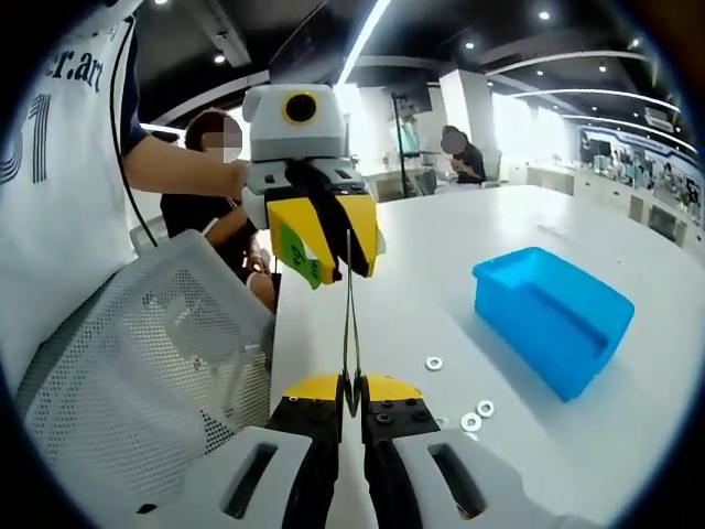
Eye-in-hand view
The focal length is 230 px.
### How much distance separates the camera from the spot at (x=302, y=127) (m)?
0.150 meters

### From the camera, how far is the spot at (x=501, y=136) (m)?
3.187 meters

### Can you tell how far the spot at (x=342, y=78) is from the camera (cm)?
310.3 centimeters

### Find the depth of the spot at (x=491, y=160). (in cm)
200.3 centimeters

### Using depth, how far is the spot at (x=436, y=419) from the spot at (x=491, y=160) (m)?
2.688 meters

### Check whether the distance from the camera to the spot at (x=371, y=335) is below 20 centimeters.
no

